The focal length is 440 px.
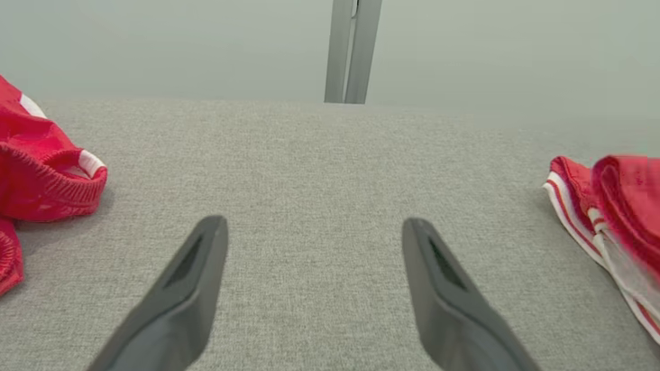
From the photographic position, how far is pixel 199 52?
731 millimetres

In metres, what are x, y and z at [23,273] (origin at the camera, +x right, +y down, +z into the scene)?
(-0.170, 0.049, 0.228)

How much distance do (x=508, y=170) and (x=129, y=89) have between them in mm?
635

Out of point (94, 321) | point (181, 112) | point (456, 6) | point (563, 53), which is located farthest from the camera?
point (563, 53)

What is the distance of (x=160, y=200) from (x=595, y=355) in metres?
0.27

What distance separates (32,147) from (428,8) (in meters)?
0.64

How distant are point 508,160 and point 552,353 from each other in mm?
197

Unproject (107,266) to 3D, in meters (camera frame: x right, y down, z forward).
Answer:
(-0.126, 0.046, 0.238)

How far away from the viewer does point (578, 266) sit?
279mm

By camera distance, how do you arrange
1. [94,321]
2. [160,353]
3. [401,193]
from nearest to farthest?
1. [160,353]
2. [94,321]
3. [401,193]

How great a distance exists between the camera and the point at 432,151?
38.9 centimetres

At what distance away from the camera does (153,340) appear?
6.9 cm

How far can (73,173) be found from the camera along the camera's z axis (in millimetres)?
281

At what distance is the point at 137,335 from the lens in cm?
6.8

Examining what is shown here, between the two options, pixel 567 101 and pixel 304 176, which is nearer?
pixel 304 176

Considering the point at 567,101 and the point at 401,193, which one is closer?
the point at 401,193

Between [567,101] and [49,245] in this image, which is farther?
[567,101]

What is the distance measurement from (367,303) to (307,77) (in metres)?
0.60

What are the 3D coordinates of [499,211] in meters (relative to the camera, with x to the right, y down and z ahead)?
(0.120, 0.019, 0.317)

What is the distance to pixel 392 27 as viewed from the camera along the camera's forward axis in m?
0.76

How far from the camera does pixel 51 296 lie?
0.714 feet

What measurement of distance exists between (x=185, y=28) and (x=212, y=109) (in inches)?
13.82

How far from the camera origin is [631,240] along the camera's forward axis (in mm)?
257
